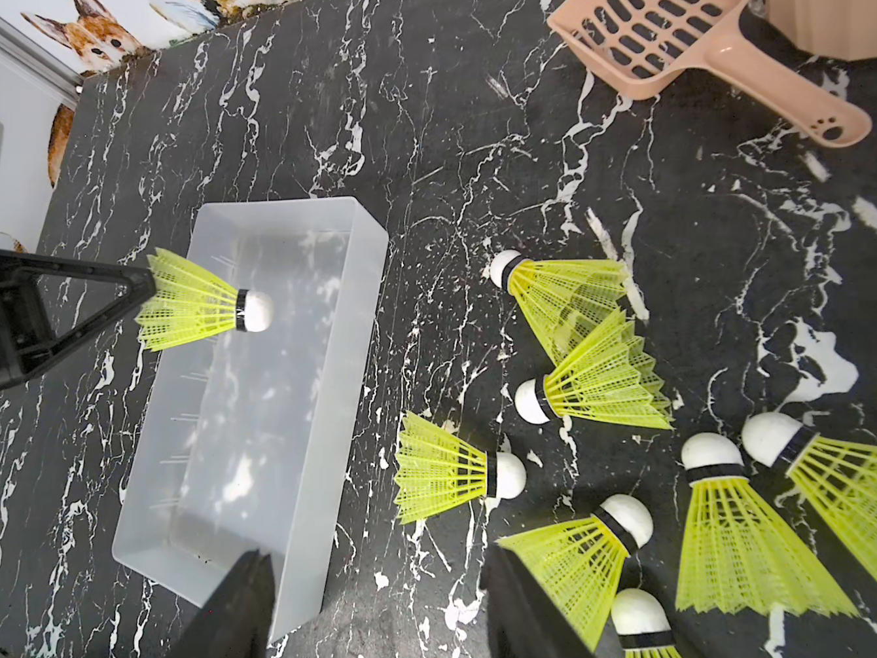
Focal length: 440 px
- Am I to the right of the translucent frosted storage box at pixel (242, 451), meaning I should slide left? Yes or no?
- yes
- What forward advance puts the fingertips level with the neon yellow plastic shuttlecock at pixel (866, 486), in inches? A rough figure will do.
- about 3 inches
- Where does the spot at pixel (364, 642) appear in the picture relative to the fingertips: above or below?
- below
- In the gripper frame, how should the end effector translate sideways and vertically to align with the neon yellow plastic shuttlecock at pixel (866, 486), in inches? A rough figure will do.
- 8 inches to the right, 2 inches down
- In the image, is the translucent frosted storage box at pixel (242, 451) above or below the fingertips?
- above
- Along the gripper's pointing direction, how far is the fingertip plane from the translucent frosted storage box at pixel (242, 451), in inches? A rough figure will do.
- about 9 inches
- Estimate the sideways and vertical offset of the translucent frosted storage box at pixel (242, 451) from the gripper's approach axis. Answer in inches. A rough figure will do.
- 5 inches to the left, 7 inches down
